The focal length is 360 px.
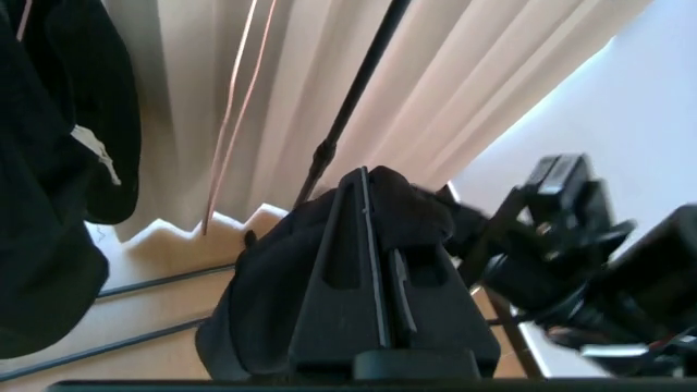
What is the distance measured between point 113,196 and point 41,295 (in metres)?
0.239

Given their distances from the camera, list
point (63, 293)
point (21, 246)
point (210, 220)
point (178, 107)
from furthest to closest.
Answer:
point (210, 220)
point (178, 107)
point (63, 293)
point (21, 246)

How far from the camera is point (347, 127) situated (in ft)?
3.588

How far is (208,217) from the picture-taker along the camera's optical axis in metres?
1.300

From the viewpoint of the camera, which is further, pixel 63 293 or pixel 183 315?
pixel 183 315

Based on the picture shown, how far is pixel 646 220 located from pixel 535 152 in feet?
1.344

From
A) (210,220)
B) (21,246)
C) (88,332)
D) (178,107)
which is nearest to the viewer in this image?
(21,246)

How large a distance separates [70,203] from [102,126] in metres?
0.204

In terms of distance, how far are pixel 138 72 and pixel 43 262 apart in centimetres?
42.1

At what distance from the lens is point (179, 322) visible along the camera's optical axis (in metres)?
1.139

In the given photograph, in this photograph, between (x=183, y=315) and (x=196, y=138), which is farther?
(x=183, y=315)

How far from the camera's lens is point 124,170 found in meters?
0.618

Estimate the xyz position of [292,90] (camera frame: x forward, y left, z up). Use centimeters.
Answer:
(82.3, 12.3, 24.9)

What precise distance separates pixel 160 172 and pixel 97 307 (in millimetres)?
508

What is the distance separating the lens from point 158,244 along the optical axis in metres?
1.241

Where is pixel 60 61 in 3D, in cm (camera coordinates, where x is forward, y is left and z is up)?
(41.3, 33.4, 16.1)

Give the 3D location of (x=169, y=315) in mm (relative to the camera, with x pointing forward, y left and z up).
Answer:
(1141, 568, -378)

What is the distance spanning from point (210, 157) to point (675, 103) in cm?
129.9

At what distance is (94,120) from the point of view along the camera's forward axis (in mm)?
513

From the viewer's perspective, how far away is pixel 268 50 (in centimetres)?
70.7

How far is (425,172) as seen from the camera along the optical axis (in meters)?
1.545

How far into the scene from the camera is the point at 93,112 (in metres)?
0.509

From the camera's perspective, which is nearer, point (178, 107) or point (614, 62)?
point (178, 107)
